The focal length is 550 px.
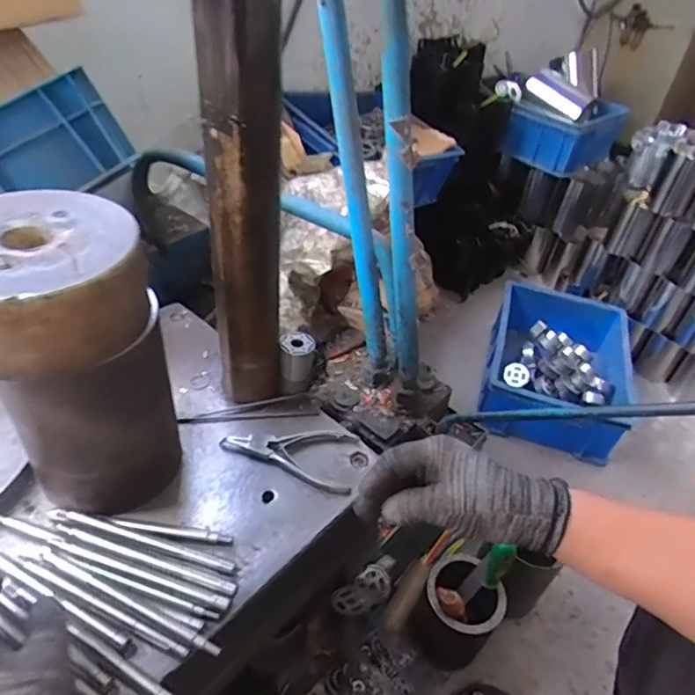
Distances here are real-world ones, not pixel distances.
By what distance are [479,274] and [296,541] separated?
4.122 ft

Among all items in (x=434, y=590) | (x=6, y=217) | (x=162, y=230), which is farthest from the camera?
(x=162, y=230)

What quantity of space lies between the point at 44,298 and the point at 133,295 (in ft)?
0.238

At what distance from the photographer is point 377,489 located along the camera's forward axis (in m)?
0.473

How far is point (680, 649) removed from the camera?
43.4cm

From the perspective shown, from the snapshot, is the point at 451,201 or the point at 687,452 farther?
the point at 451,201

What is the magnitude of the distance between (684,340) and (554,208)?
0.509 metres

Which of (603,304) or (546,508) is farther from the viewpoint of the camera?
(603,304)

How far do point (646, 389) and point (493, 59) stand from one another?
1.089 meters

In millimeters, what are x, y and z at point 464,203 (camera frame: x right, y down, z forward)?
(322, -398, 1530)

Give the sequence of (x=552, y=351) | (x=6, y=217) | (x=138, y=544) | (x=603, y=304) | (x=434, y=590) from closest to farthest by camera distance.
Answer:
(x=6, y=217) < (x=138, y=544) < (x=434, y=590) < (x=552, y=351) < (x=603, y=304)

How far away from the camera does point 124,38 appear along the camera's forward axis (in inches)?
37.01

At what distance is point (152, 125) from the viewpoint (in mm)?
1038

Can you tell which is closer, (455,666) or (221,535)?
(221,535)

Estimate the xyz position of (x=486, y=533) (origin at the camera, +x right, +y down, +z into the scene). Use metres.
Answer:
(0.108, 0.145, 0.431)

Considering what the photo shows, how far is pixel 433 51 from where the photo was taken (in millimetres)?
1461

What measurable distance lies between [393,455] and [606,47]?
97.89 inches

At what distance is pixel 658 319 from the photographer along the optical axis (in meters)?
1.382

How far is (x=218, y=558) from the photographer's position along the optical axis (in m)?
0.480

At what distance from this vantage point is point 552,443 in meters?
1.205

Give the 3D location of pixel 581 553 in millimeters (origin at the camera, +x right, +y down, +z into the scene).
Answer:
(180, 159, 426)

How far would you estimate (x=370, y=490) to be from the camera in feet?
1.557

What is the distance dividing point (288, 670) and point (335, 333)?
478 millimetres
